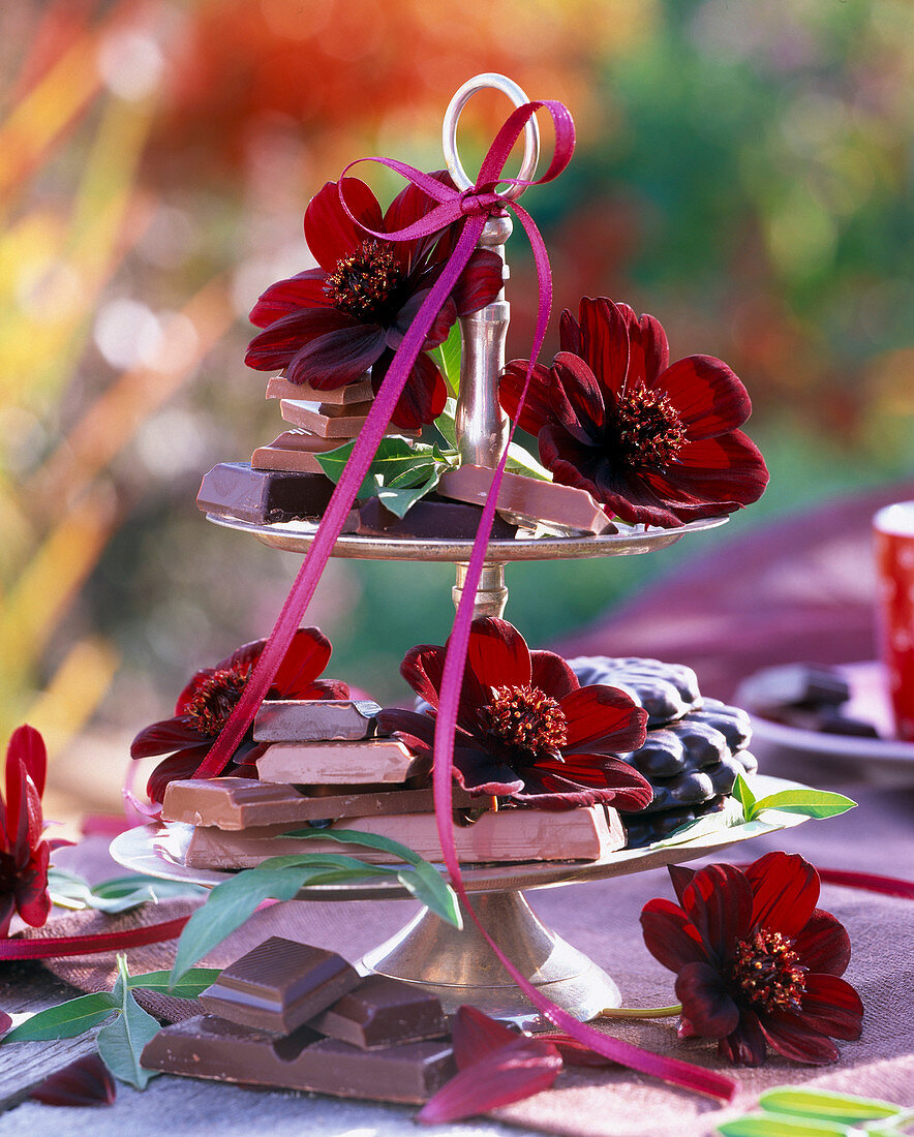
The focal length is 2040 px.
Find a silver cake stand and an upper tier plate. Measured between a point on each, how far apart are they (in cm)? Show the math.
Silver cake stand: at (487, 886), depth ~ 56.3 cm
Upper tier plate: at (461, 549), depth ~ 56.3 cm
Offset in the image plane ~ 9.3 cm
Depth offset = 56.3 - 56.3 = 0.0 cm
Distance = sqrt(offset in the image plane**2 + depth offset**2) = sqrt(9.3**2 + 0.0**2) = 9.3 cm
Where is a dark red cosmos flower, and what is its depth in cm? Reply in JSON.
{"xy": [638, 420], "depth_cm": 59.6}
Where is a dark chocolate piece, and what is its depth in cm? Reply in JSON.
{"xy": [300, 1061], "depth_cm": 55.0}
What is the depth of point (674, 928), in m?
0.595
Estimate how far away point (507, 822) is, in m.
0.569
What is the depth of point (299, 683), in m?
0.634
